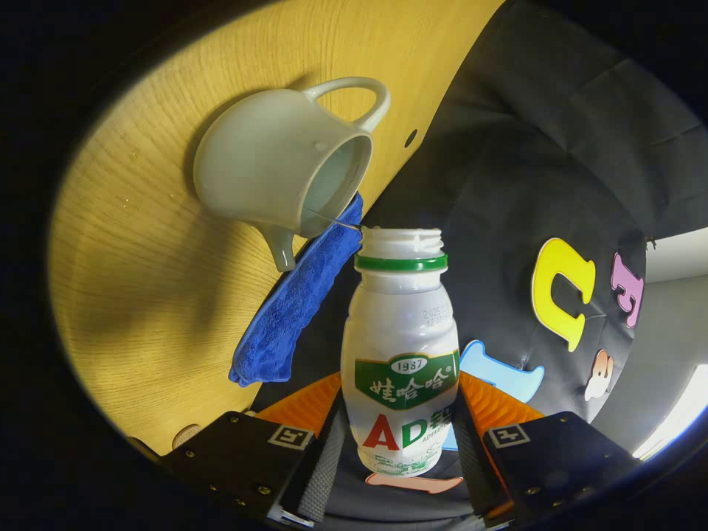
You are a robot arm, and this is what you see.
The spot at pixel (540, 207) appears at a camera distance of 47.2cm.
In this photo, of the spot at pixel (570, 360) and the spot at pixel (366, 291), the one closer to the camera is the spot at pixel (366, 291).
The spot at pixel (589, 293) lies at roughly 43.3cm from the camera.
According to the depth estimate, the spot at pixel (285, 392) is 42.8cm from the camera.
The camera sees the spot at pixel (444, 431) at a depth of 9.2cm.
